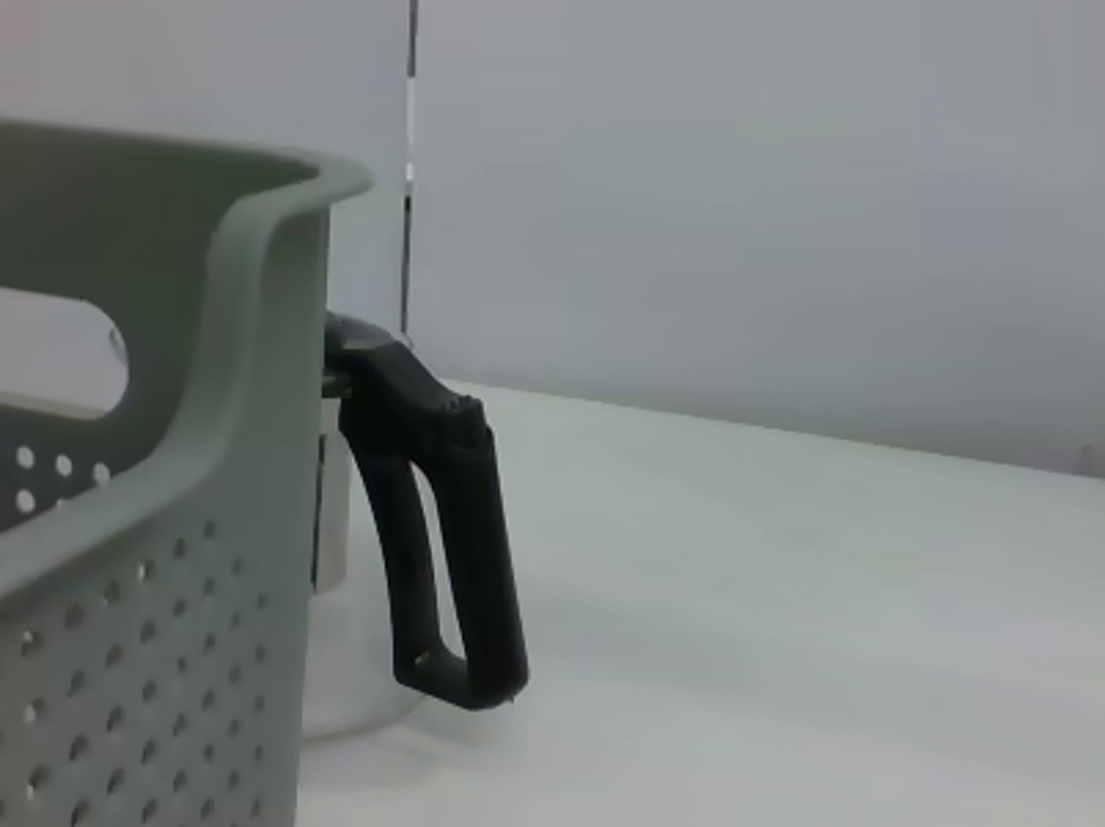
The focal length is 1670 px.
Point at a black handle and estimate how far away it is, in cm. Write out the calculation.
Location: (405, 421)
Edges: (395, 339), (478, 706)
Apparent span = √((478 − 395)² + (706 − 339)²) = 376 px
True span ≈ 11.1 cm
Distance = focal length × true span / apparent span = 1670 × 11.1 / 376 = 49.3 cm
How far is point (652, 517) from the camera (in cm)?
73.1
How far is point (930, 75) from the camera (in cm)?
82.4
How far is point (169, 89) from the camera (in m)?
0.908
